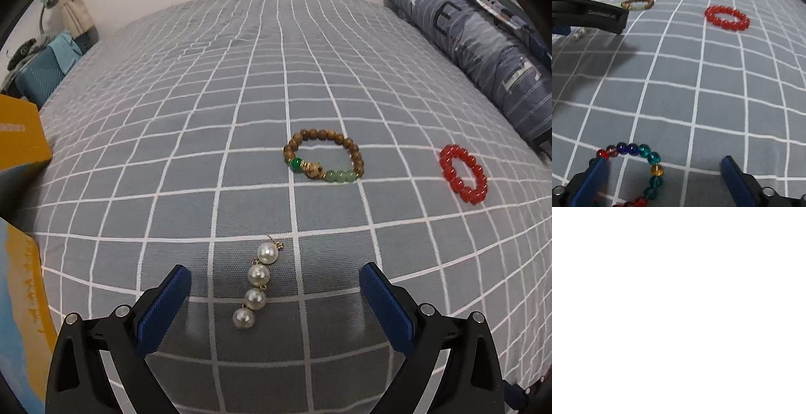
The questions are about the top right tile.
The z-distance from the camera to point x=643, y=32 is 194 millimeters.
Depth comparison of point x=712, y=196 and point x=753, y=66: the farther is point x=753, y=66.
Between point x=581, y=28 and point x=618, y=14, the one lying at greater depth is point x=581, y=28.
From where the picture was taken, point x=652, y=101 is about 144 millimeters away.
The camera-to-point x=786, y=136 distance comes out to 131 millimeters.
